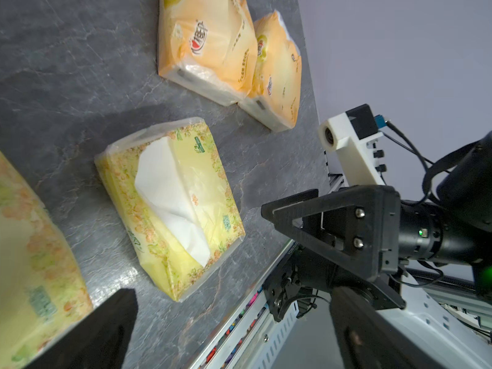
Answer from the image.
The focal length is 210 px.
gripper-frame vertical shift to the lemon-yellow pack at (271,103) (centimetres) ... up 5.1
the lemon-yellow pack at (271,103) L-R distance from jaws (centimetres) ... right 5.6
the lemon-yellow pack at (271,103) depth value (centimetres) ... 27.5
